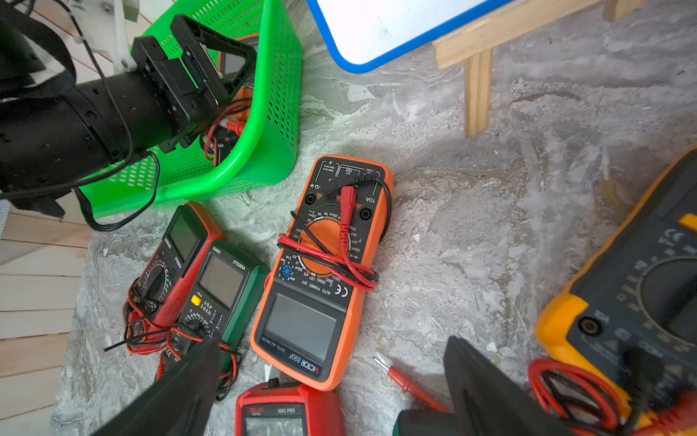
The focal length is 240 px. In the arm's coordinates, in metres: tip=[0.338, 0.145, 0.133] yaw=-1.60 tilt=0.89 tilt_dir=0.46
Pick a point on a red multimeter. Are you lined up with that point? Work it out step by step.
Red multimeter: pixel (277, 409)
Where the gripper would land, going straight down: (412, 323)
Gap right in the picture ≈ -0.094 m
Gap up in the picture ≈ -0.058 m
Picture right, in the arm's axes = (cos(yaw), sin(yaw)) = (cos(-1.60), sin(-1.60)) = (-0.029, -1.000)
Picture up, in the arm's axes = (-sin(yaw), cos(yaw)) = (1.000, -0.029)
Move = gap right × picture right + gap up × picture up = -0.094 × (-0.029, -1.000) + (-0.058) × (1.000, -0.029) = (-0.055, 0.096) m
New position = tip + move = (0.338, 0.145) + (-0.055, 0.096) = (0.283, 0.241) m
Length of the move = √((-0.055)² + 0.096²) = 0.111 m
Lined up (within 0.02 m)? 0.111 ≥ 0.02, so no
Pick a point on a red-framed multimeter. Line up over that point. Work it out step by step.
Red-framed multimeter: pixel (308, 318)
Where the gripper would land, going straight down: (412, 323)
Gap right in the picture ≈ -0.069 m
Gap up in the picture ≈ 0.003 m
Picture right, in the arm's axes = (cos(yaw), sin(yaw)) = (cos(-1.60), sin(-1.60)) = (-0.029, -1.000)
Picture up, in the arm's axes = (-sin(yaw), cos(yaw)) = (1.000, -0.029)
Move = gap right × picture right + gap up × picture up = -0.069 × (-0.029, -1.000) + 0.003 × (1.000, -0.029) = (0.005, 0.069) m
New position = tip + move = (0.338, 0.145) + (0.005, 0.069) = (0.343, 0.214) m
Length of the move = √(0.005² + 0.069²) = 0.069 m
Lined up before the move (within 0.02 m)? 0.069 ≥ 0.02, so no
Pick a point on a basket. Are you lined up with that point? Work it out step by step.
Basket: pixel (260, 161)
Where the gripper would land, going straight down: (412, 323)
Gap right in the picture ≈ -0.118 m
Gap up in the picture ≈ 0.136 m
Picture right, in the arm's axes = (cos(yaw), sin(yaw)) = (cos(-1.60), sin(-1.60)) = (-0.029, -1.000)
Picture up, in the arm's axes = (-sin(yaw), cos(yaw)) = (1.000, -0.029)
Move = gap right × picture right + gap up × picture up = -0.118 × (-0.029, -1.000) + 0.136 × (1.000, -0.029) = (0.139, 0.114) m
New position = tip + move = (0.338, 0.145) + (0.139, 0.114) = (0.477, 0.259) m
Length of the move = √(0.139² + 0.114²) = 0.180 m
Lined up (within 0.02 m)? 0.180 ≥ 0.02, so no
